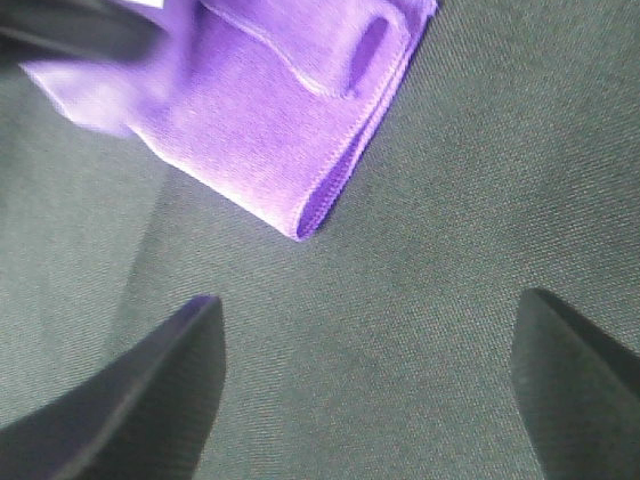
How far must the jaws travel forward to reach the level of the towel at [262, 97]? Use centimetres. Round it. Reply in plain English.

To be level with the towel at [262, 97], the gripper must still advance 20 centimetres.

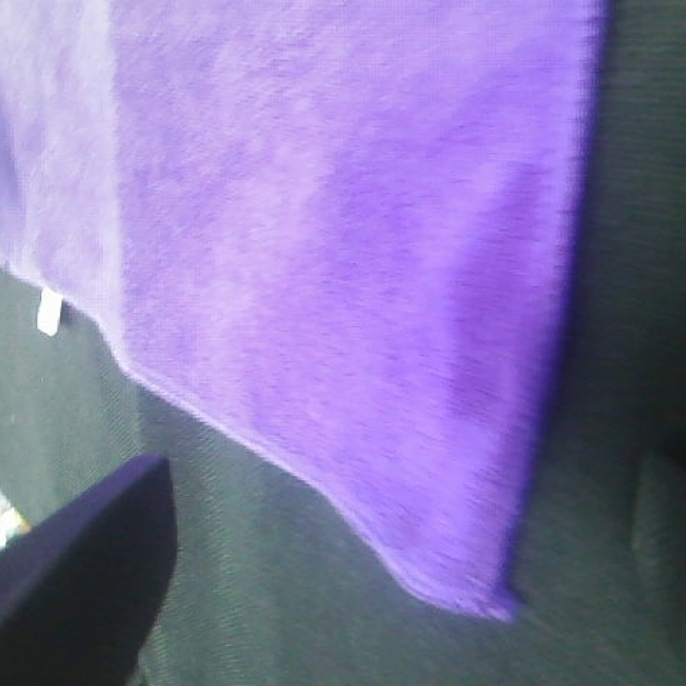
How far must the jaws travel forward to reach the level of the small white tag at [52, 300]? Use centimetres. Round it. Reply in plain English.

To be level with the small white tag at [52, 300], the gripper must still advance 17 centimetres.

